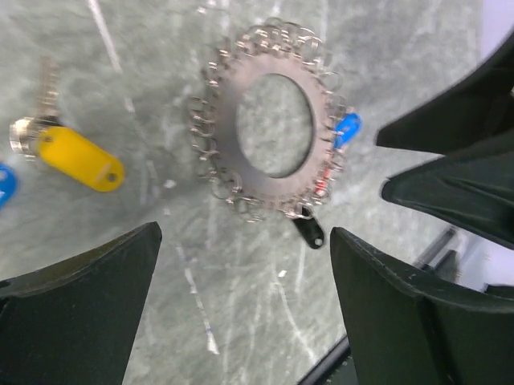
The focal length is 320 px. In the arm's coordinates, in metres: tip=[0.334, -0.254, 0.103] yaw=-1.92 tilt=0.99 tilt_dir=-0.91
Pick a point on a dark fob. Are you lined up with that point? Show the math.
Dark fob: at (309, 231)
Spot straight below the gripper: (167, 209)
Gap right in the image ≈ 0.143 m
Gap up in the image ≈ -0.032 m
Image right, in the arm's axes = (cos(yaw), sin(yaw)) = (cos(-1.92), sin(-1.92)) = (-0.342, -0.940)
Image up, in the arm's axes = (-sin(yaw), cos(yaw)) = (0.940, -0.342)
Move = gap right × image right + gap up × image up = 0.143 × (-0.342, -0.940) + (-0.032) × (0.940, -0.342) = (-0.079, -0.123) m
Target = tip + move = (0.334, -0.254) + (-0.079, -0.123) = (0.255, -0.377) m
Distance to move = √((-0.079)² + (-0.123)²) = 0.146 m
Lined up (within 0.02 m)? 0.146 ≥ 0.02, so no
